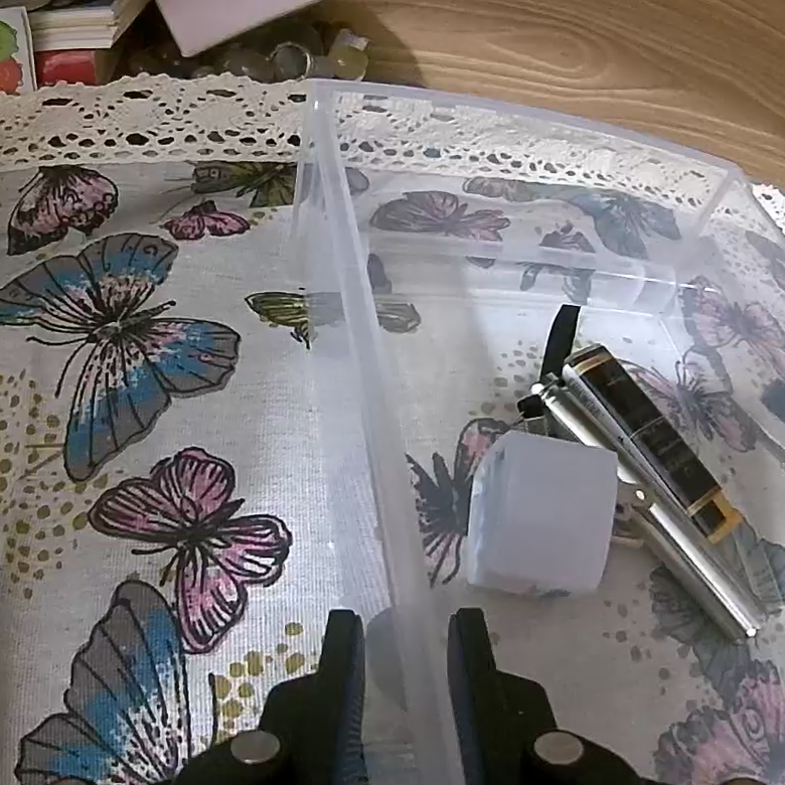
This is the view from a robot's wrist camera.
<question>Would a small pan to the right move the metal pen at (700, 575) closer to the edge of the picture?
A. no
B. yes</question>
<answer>A.</answer>
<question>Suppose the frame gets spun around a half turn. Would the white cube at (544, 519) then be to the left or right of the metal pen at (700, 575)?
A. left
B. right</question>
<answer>B.</answer>
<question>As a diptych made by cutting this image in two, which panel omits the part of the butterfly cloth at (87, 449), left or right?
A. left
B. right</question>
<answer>B.</answer>
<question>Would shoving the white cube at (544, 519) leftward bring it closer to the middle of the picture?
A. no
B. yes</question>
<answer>B.</answer>
